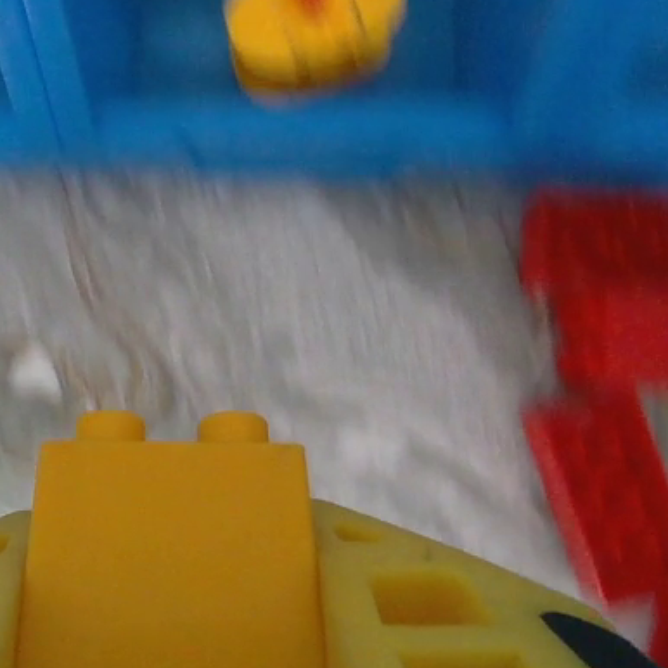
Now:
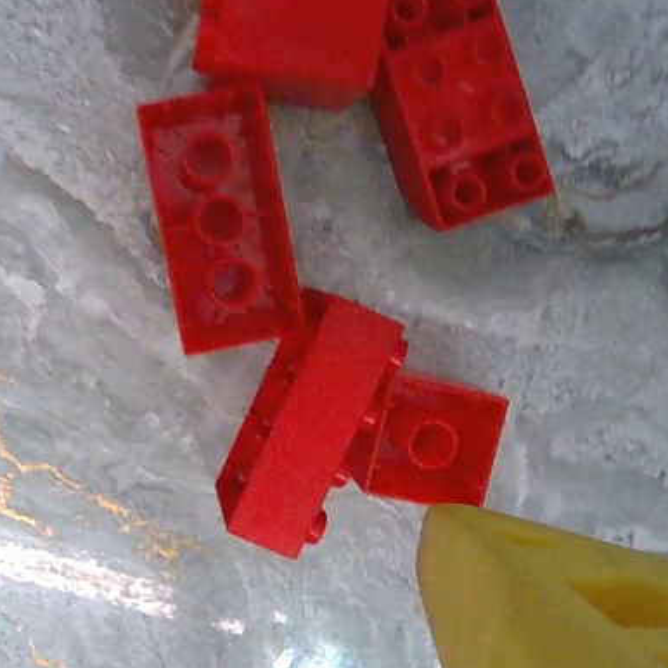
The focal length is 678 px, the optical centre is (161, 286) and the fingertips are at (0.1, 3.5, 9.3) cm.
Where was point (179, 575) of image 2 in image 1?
out of view
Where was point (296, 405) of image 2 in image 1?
out of view
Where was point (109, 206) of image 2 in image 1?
[495, 475]
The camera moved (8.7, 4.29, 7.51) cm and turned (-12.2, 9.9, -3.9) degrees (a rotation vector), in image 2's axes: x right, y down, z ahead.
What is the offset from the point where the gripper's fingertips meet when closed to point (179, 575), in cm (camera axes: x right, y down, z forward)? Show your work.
In image 1: out of view, so can't triangulate
Estimated depth ~ 19.7 cm
Right of the camera = (x - centre x) * depth / focal length = (179 - 161) * 19.7 / 678 = 0.5 cm
Down from the camera = (y - centre y) * depth / focal length = (575 - 286) * 19.7 / 678 = 8.4 cm
Offset = (right, down, depth) - fingertips = (0.5, 8.4, 19.7) - (0.1, 3.5, 9.3) = (0.4, 4.9, 10.4) cm
Would closing now pinch that exact spot? no
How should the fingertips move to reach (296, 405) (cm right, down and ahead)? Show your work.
In image 1: out of view, so can't triangulate
Estimated depth ~ 16.3 cm
Right of the camera = (x - centre x) * depth / focal length = (296 - 161) * 16.3 / 678 = 3.2 cm
Down from the camera = (y - centre y) * depth / focal length = (405 - 286) * 16.3 / 678 = 2.9 cm
Offset = (right, down, depth) - fingertips = (3.2, 2.9, 16.3) - (0.1, 3.5, 9.3) = (3.1, -0.6, 7.0) cm
Would closing now pinch that exact spot? no
